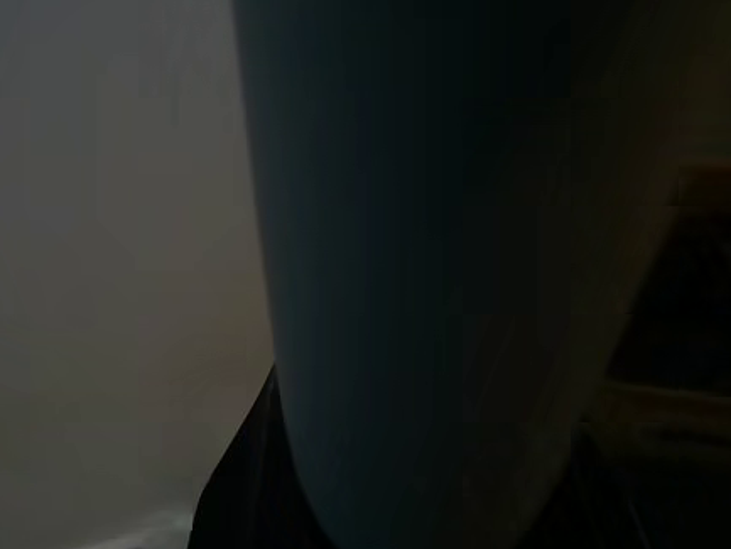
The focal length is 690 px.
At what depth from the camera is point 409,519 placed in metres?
0.06

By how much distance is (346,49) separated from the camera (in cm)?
4.8

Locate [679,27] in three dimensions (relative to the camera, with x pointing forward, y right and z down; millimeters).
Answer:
(44, 20, -16)

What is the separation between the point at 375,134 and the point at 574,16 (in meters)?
0.01

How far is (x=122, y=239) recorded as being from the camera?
409mm

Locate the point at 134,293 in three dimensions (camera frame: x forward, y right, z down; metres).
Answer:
(0.444, -0.150, 0.012)

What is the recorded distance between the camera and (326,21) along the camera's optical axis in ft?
0.15

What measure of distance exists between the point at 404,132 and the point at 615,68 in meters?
0.01

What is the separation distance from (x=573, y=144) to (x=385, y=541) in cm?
4.0

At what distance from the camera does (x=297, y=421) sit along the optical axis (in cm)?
6.6

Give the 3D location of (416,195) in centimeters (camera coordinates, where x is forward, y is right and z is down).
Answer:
(5.1, 0.4, -0.6)

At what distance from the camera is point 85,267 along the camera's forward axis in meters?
0.42

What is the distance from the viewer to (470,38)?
1.76 inches

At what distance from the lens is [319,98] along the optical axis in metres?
0.05

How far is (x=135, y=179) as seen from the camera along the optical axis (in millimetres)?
379
